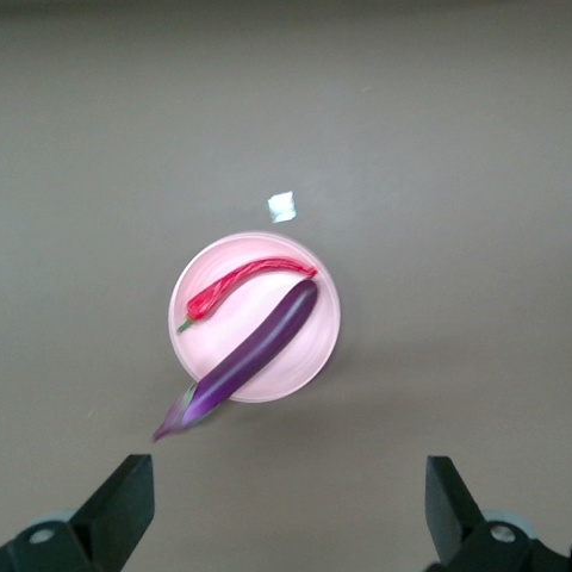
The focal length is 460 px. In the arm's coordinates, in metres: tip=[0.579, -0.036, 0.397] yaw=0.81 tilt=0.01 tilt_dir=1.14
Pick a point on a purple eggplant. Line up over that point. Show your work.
Purple eggplant: at (284, 322)
Spot straight below the gripper: (311, 315)
Gap right in the image ≈ -0.030 m
Gap up in the image ≈ -0.005 m
Image right, in the arm's axes = (cos(yaw), sin(yaw)) = (cos(0.81), sin(0.81)) = (0.689, 0.724)
Image up, in the arm's axes = (-sin(yaw), cos(yaw)) = (-0.724, 0.689)
Move = gap right * image right + gap up * image up = -0.030 * (0.689, 0.724) + (-0.005) * (-0.724, 0.689) = (-0.017, -0.025) m
Target = tip + move = (0.579, -0.036) + (-0.017, -0.025) = (0.562, -0.061) m
Length of the move = sqrt((-0.017)^2 + (-0.025)^2) = 0.030 m
Already lined up (within 0.02 m)? 0.030 >= 0.02, so no
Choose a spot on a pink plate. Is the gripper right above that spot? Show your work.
Pink plate: at (206, 342)
Spot straight below the gripper: (311, 315)
Gap right in the image ≈ -0.127 m
Gap up in the image ≈ -0.032 m
Image right, in the arm's axes = (cos(yaw), sin(yaw)) = (cos(0.81), sin(0.81)) = (0.689, 0.724)
Image up, in the arm's axes = (-sin(yaw), cos(yaw)) = (-0.724, 0.689)
Move = gap right * image right + gap up * image up = -0.127 * (0.689, 0.724) + (-0.032) * (-0.724, 0.689) = (-0.064, -0.114) m
Target = tip + move = (0.579, -0.036) + (-0.064, -0.114) = (0.515, -0.150) m
Length of the move = sqrt((-0.064)^2 + (-0.114)^2) = 0.131 m
Lined up (within 0.02 m)? 0.131 >= 0.02, so no
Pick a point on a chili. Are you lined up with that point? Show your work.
Chili: at (206, 300)
Spot straight below the gripper: (311, 315)
Gap right in the image ≈ -0.121 m
Gap up in the image ≈ 0.020 m
Image right, in the arm's axes = (cos(yaw), sin(yaw)) = (cos(0.81), sin(0.81)) = (0.689, 0.724)
Image up, in the arm's axes = (-sin(yaw), cos(yaw)) = (-0.724, 0.689)
Move = gap right * image right + gap up * image up = -0.121 * (0.689, 0.724) + 0.020 * (-0.724, 0.689) = (-0.098, -0.074) m
Target = tip + move = (0.579, -0.036) + (-0.098, -0.074) = (0.481, -0.110) m
Length of the move = sqrt((-0.098)^2 + (-0.074)^2) = 0.123 m
Lined up (within 0.02 m)? 0.123 >= 0.02, so no
